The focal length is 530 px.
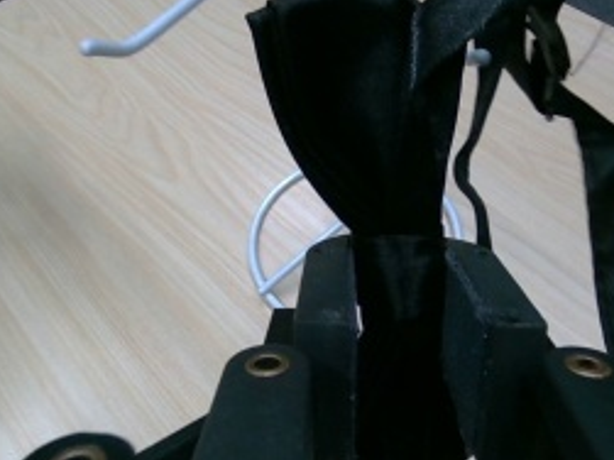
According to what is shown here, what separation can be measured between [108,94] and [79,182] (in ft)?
0.29

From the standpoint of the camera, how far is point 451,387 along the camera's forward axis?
0.09 m

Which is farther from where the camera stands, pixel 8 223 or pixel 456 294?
pixel 8 223

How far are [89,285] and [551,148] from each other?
1.063ft

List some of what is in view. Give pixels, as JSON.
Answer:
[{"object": "white wire rack", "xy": [275, 243]}, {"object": "black bow tie", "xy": [370, 116]}]

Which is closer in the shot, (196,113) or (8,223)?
(8,223)

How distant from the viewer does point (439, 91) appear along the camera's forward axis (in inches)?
3.73

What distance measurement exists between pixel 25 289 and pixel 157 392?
117mm

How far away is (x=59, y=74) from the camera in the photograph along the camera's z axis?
0.46 meters

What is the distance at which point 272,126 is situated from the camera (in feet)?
1.33

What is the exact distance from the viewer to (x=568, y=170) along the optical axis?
0.35 m

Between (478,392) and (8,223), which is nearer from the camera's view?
(478,392)

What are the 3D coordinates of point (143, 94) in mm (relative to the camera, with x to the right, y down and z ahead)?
(-128, -107, 436)

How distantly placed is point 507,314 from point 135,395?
27.0cm

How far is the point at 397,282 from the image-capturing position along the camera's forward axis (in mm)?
96

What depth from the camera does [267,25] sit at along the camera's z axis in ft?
0.31

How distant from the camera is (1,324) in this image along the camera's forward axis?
334mm

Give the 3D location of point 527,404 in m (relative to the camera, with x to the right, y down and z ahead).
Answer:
(0.032, 0.025, 0.074)
